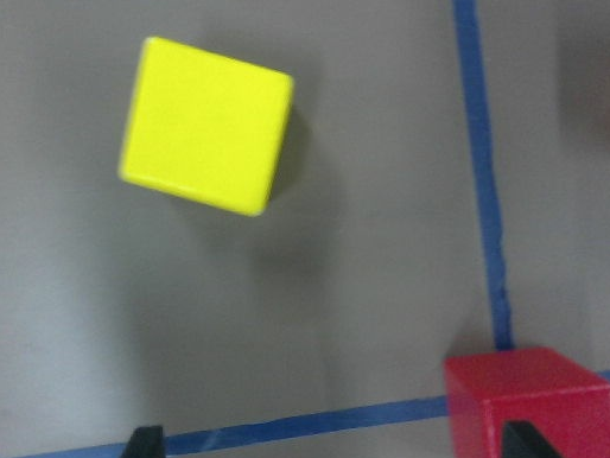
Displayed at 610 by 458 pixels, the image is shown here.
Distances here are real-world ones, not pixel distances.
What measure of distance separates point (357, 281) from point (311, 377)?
4.8 centimetres

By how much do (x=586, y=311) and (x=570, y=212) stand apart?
0.046 metres

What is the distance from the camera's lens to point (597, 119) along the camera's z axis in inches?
9.53

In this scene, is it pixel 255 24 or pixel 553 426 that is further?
pixel 255 24

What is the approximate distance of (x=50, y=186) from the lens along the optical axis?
233 mm

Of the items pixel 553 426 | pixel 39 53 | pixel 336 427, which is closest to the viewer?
pixel 553 426

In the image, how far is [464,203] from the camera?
24.3cm

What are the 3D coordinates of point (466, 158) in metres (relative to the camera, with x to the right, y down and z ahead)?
(0.070, -0.030, 0.241)

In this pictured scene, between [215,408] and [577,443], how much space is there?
0.483 ft

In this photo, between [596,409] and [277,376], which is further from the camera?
[277,376]

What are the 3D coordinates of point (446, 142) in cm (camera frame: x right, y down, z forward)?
(6.1, -3.7, 24.0)

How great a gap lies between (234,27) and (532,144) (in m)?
0.136

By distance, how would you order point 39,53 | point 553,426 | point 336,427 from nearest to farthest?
point 553,426 < point 39,53 < point 336,427

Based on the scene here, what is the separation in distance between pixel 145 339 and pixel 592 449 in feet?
0.603

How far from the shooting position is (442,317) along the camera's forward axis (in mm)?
248

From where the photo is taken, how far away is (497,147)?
0.241m

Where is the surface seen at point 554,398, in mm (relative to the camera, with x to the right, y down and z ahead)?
(91, 62, 202)

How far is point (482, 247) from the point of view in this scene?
0.245 metres

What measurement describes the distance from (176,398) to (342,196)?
0.385 ft

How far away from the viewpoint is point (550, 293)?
0.249 m

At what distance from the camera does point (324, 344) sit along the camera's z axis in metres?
0.246

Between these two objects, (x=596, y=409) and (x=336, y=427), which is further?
(x=336, y=427)

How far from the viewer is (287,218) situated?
0.239 m
